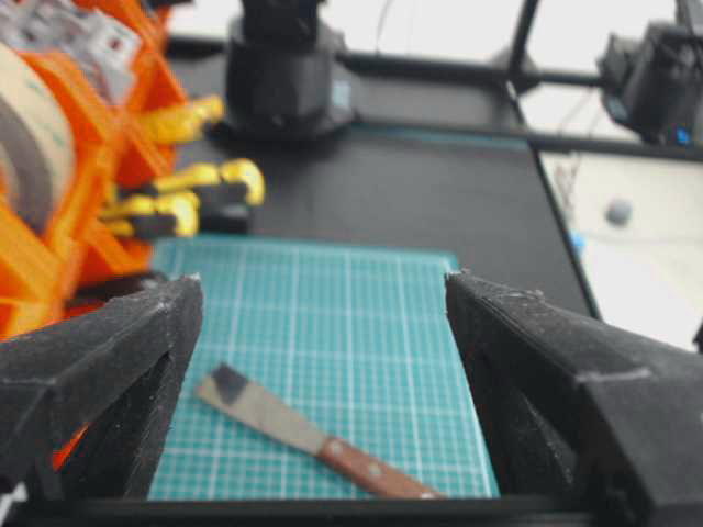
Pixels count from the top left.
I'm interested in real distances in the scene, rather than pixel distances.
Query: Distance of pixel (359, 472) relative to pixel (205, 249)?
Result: My estimate is 0.248 m.
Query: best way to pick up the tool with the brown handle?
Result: Grip the handle, avoid the blade edge.
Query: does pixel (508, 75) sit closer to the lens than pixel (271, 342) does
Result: No.
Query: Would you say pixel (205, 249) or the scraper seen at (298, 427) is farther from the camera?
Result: Pixel (205, 249) is further away.
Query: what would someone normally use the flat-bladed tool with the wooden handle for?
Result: It's normally used for scraping, spreading or prying material off a surface.
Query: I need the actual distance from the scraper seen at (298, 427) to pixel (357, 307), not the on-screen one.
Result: They're about 0.130 m apart.
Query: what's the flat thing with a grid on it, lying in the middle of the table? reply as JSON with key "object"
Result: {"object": "cutting mat"}
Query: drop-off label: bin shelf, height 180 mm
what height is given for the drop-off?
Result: The drop-off height is 180 mm.
